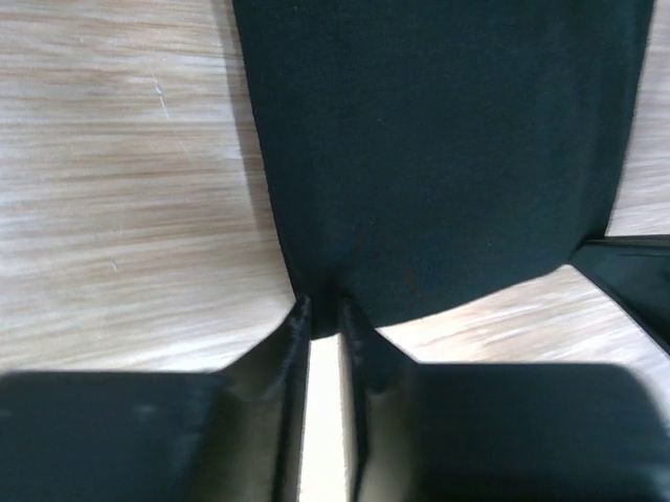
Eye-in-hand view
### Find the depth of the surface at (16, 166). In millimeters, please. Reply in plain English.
That's 104 mm.

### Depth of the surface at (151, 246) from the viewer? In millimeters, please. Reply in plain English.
Maybe 128 mm.

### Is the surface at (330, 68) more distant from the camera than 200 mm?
No.

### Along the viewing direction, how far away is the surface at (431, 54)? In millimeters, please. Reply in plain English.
It's roughly 136 mm from the lens.

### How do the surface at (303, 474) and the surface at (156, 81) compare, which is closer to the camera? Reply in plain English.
The surface at (156, 81) is closer to the camera.

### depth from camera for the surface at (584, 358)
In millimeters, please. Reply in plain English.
Approximately 294 mm.

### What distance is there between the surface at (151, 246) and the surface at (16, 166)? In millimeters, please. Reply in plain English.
39 mm

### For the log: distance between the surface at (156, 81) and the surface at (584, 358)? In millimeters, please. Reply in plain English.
317 mm

